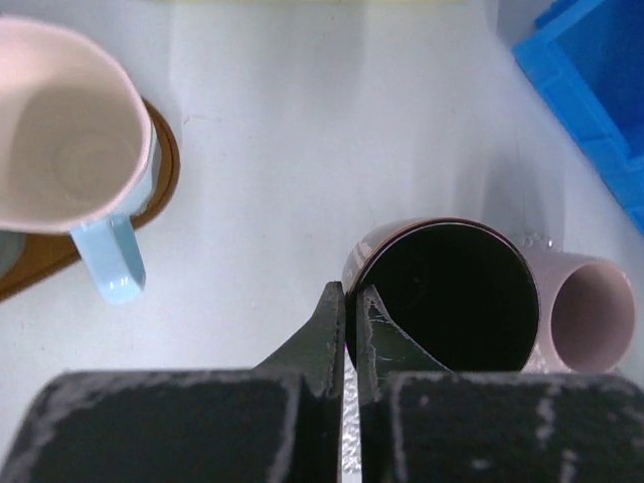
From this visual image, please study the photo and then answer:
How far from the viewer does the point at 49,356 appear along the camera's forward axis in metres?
0.300

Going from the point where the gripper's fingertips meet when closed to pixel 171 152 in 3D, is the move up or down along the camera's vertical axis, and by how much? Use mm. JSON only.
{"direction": "up", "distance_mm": 78}

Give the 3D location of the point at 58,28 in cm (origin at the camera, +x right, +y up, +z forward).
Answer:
(-10.1, 8.2, 17.5)

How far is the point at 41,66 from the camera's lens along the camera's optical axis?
0.643 feet

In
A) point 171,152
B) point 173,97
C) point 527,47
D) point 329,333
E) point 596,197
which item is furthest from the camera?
point 596,197

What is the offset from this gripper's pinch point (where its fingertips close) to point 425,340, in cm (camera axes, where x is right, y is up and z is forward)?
(3.1, -2.2, 2.7)

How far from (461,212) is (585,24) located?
9.46 inches

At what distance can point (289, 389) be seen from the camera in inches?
1.49

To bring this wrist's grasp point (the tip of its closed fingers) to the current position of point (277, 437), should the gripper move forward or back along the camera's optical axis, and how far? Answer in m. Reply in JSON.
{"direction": "back", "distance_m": 0.114}

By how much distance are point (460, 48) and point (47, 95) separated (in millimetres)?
318

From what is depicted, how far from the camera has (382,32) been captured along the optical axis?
359mm

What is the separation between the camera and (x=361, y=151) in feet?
1.162

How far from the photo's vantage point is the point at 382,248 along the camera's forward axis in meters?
0.133

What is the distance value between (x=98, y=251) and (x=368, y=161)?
223 mm

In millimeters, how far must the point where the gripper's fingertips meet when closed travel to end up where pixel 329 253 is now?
200

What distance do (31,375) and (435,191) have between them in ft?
1.066

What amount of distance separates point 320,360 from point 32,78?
0.651 feet

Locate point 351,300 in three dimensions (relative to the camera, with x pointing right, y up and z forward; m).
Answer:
(0.009, -0.018, 0.129)

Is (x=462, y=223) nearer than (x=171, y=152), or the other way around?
(x=462, y=223)

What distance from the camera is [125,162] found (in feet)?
0.921

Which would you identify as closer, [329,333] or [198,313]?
[329,333]

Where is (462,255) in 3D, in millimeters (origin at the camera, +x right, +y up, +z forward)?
(55, -5, 165)

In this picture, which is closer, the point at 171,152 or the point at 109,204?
the point at 109,204

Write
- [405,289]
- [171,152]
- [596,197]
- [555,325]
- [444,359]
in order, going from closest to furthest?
[444,359] < [405,289] < [171,152] < [555,325] < [596,197]

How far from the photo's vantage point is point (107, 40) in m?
0.308

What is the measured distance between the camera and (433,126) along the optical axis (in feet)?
1.218

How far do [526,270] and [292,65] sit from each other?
0.265 m
